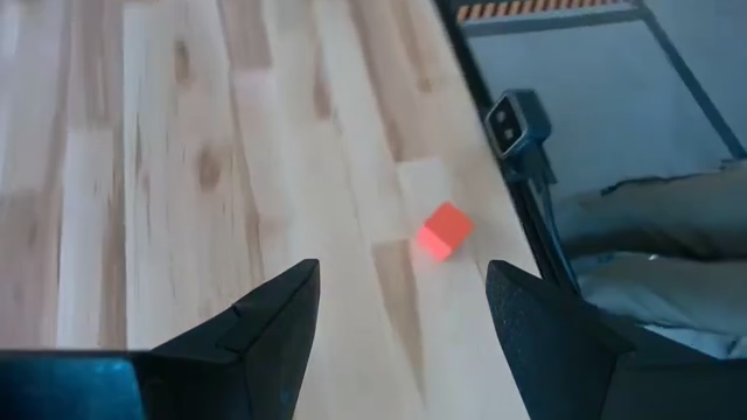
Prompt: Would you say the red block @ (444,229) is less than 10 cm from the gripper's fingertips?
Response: nope

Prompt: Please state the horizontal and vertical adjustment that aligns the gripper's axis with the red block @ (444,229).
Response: right by 4.0 cm and down by 5.3 cm

